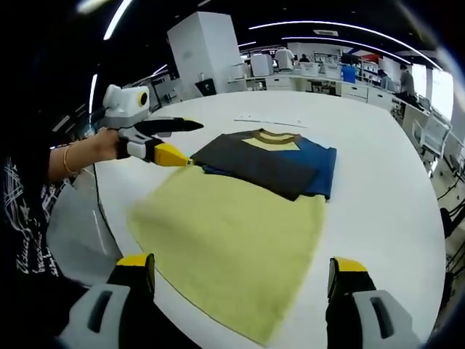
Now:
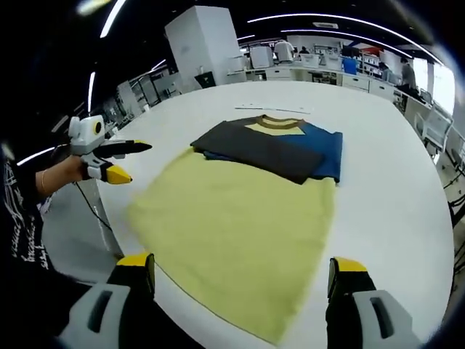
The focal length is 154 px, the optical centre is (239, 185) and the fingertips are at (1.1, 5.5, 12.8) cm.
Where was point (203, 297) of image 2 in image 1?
[198, 300]
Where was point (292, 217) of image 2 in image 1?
[283, 232]
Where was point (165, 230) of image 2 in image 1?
[164, 238]
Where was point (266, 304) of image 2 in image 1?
[256, 309]
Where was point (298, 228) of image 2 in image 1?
[288, 243]
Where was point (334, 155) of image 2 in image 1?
[327, 171]
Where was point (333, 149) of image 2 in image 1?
[326, 165]
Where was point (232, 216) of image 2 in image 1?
[228, 229]
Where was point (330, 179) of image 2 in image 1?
[321, 196]
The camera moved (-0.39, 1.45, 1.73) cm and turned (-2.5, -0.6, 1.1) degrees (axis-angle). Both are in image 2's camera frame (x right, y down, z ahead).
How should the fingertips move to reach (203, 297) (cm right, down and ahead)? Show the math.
Match in image 1: (198, 300)
Lens distortion: too large to triangulate
Estimated depth ≈ 14.0 cm
Right of the camera ≈ -4.2 cm
Down from the camera ≈ 13.0 cm
From the fingertips = (right, down, depth) - fingertips = (-4.2, 13.0, 14.0) - (1.1, 5.5, 12.8) = (-5.3, 7.5, 1.2) cm
Is that point where the fingertips would close? no
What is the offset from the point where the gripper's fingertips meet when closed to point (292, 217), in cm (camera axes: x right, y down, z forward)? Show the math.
Match in image 1: (283, 232)
Lens distortion: small
Without the rotation = (283, 232) rotated by (2.5, 0.6, -1.1) degrees = (285, 224)
Shift in x = 285 - 292 = -7 px, too small to triangulate
Estimated depth ≈ 19.0 cm
Right of the camera ≈ 6.9 cm
Down from the camera ≈ 4.1 cm
From the fingertips = (right, down, depth) - fingertips = (6.9, 4.1, 19.0) - (1.1, 5.5, 12.8) = (5.8, -1.4, 6.2) cm
Is that point where the fingertips would close? no
